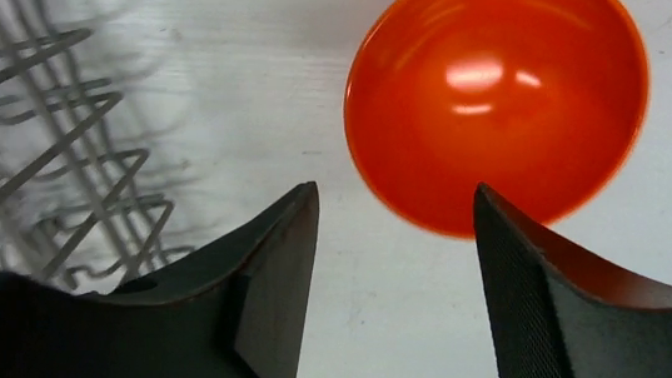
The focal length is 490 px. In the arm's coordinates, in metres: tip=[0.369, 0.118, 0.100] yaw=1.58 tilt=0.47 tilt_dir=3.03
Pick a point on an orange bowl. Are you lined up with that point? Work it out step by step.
Orange bowl: pixel (502, 75)
Going straight down, the gripper lands at: (385, 103)
Error right in the image ≈ 0.054 m
Error up in the image ≈ 0.005 m
Image right, in the arm's axes = (cos(yaw), sin(yaw)) = (cos(1.58), sin(1.58)) = (-0.009, 1.000)
Image up, in the arm's axes = (-sin(yaw), cos(yaw)) = (-1.000, -0.009)
Move = error right × image right + error up × image up = 0.054 × (-0.009, 1.000) + 0.005 × (-1.000, -0.009) = (-0.005, 0.054) m
New position = tip + move = (0.369, 0.118) + (-0.005, 0.054) = (0.364, 0.172) m
Length of the move = √((-0.005)² + 0.054²) = 0.054 m
Lined up (within 0.02 m)? 0.054 ≥ 0.02, so no
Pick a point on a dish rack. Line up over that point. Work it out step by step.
Dish rack: pixel (74, 192)
Going straight down, the gripper lands at: (385, 103)
Error right in the image ≈ -0.150 m
Error up in the image ≈ -0.052 m
Image right, in the arm's axes = (cos(yaw), sin(yaw)) = (cos(1.58), sin(1.58)) = (-0.009, 1.000)
Image up, in the arm's axes = (-sin(yaw), cos(yaw)) = (-1.000, -0.009)
Move = error right × image right + error up × image up = -0.150 × (-0.009, 1.000) + (-0.052) × (-1.000, -0.009) = (0.053, -0.150) m
New position = tip + move = (0.369, 0.118) + (0.053, -0.150) = (0.422, -0.032) m
Length of the move = √(0.053² + (-0.150)²) = 0.159 m
Lined up already (within 0.02 m)? 0.159 ≥ 0.02, so no
